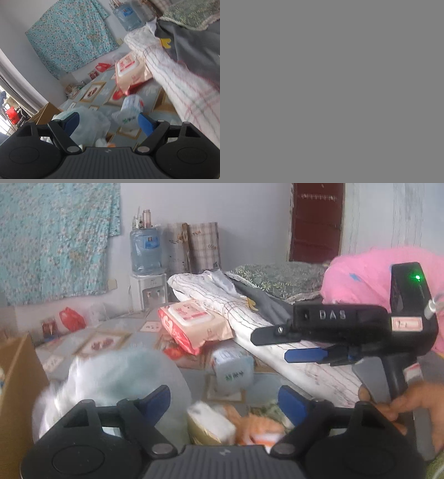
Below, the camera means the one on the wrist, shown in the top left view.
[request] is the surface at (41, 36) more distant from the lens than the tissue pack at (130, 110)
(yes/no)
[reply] Yes.
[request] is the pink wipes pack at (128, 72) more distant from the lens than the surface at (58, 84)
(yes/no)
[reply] No.
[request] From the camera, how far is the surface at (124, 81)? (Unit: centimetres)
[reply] 36.1
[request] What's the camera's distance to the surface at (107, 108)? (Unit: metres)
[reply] 0.383
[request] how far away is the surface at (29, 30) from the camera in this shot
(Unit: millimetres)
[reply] 1711
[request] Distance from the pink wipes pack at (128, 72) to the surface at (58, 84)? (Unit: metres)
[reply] 2.111
